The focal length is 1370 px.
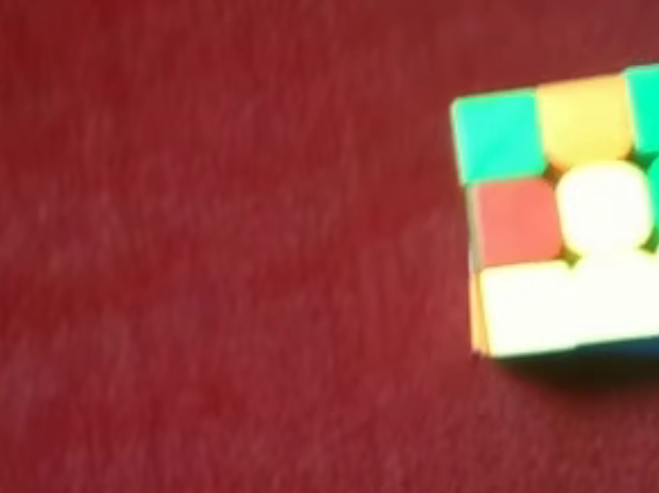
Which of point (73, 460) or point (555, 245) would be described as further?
point (73, 460)

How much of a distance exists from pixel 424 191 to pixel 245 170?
45mm

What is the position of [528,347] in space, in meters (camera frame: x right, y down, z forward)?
(0.040, 0.020, 0.274)

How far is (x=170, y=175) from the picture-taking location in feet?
1.125

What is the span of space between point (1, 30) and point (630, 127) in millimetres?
166

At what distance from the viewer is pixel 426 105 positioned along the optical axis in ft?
1.112

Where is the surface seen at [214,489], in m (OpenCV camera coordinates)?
(-0.028, 0.059, 0.332)

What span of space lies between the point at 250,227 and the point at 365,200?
0.096 feet

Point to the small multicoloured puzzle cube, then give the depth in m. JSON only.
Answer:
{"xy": [603, 215], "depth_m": 0.276}

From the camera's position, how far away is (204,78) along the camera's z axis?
0.346 metres

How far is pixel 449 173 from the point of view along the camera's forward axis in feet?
1.103

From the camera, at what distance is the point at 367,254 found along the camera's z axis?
1.100 feet

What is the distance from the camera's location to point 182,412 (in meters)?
0.335

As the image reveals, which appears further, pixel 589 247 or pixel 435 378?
pixel 435 378

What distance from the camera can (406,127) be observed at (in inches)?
13.34

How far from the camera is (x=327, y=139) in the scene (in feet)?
1.117

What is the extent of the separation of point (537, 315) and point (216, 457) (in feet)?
0.321
